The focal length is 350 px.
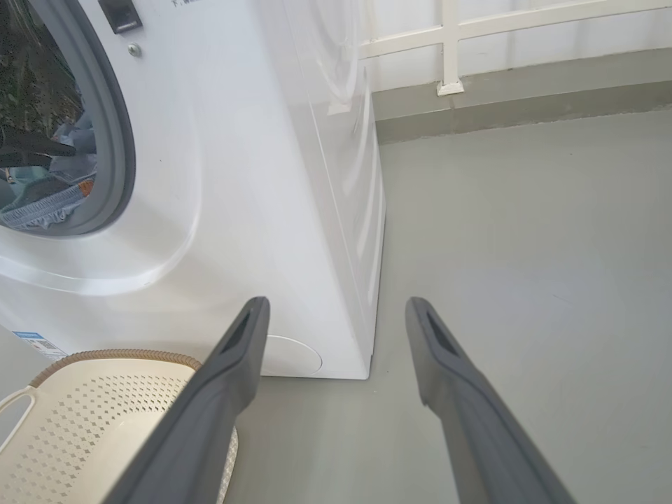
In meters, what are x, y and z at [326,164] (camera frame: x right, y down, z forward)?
(-0.008, -0.070, 0.278)

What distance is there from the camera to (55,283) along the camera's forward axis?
392mm

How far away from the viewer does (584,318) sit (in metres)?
0.45

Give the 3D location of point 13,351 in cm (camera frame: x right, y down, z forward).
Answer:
(-66.7, 20.7, 66.7)

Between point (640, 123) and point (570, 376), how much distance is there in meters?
0.70

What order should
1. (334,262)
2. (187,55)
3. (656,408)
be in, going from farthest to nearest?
1. (656,408)
2. (334,262)
3. (187,55)

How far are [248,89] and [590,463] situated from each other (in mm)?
449

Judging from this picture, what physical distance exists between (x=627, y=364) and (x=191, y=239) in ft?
1.63

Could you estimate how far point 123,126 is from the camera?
249mm

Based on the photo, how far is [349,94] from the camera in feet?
1.26

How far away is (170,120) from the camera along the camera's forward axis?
0.785 ft

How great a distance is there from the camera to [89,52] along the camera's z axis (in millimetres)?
212

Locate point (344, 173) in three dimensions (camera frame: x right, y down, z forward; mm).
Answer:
(9, -78, 343)

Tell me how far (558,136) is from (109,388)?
1011 mm

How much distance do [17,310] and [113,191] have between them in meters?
0.32

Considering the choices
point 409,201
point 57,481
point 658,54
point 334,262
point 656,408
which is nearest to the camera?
point 334,262

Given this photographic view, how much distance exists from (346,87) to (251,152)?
0.19 m

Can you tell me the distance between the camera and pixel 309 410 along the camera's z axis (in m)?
0.44

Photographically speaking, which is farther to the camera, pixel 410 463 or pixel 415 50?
pixel 415 50

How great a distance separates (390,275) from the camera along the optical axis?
0.58m

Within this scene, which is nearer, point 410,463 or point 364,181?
point 410,463

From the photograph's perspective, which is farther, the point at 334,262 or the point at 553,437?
the point at 553,437

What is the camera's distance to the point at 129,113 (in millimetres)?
242
